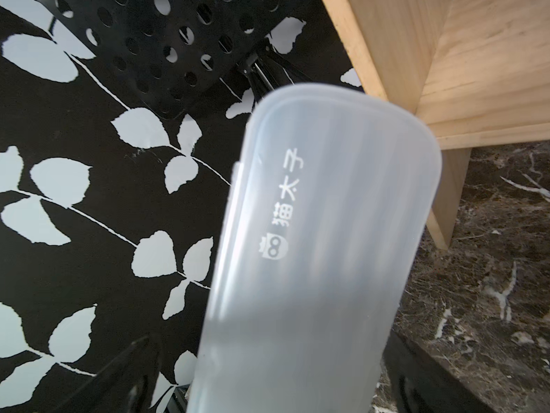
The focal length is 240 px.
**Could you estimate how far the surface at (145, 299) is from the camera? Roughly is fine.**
19 in

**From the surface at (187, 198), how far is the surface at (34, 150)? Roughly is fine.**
10 in

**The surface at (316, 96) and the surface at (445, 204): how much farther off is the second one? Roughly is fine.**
10 in

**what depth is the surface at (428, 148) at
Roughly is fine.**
3 in

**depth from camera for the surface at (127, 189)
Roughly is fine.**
18 in

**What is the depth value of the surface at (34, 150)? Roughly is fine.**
14 in

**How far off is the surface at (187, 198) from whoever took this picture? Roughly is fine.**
21 in

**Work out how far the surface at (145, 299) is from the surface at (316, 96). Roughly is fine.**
21 in

